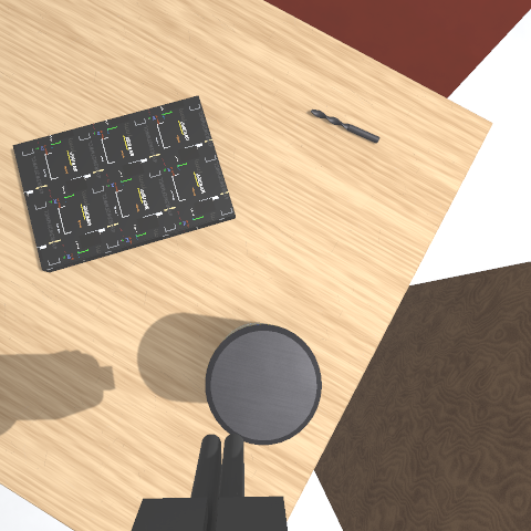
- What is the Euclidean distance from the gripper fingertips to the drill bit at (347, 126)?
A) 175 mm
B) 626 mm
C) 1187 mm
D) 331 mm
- D) 331 mm
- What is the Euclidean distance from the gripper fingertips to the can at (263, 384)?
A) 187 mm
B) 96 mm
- B) 96 mm
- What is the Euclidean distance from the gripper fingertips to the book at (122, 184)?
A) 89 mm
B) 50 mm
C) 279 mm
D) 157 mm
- C) 279 mm
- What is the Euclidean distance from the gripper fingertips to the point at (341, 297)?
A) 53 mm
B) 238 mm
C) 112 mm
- B) 238 mm
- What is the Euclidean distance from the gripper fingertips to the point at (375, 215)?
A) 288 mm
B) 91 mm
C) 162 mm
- A) 288 mm
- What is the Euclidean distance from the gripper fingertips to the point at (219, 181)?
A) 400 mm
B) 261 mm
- B) 261 mm
